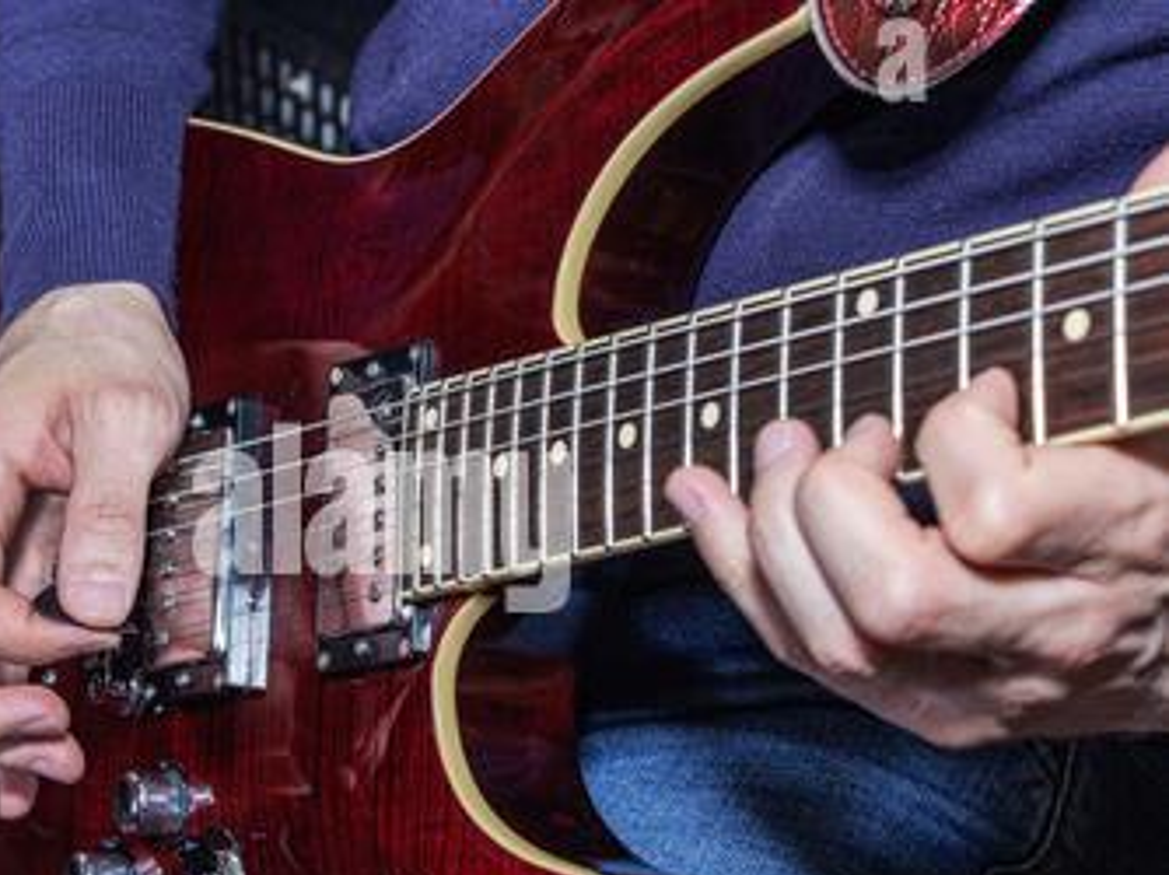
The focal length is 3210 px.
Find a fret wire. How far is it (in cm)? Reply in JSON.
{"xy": [1121, 316], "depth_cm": 68.1}
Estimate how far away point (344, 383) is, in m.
0.866
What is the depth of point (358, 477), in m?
0.848
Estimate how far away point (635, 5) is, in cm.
81.9
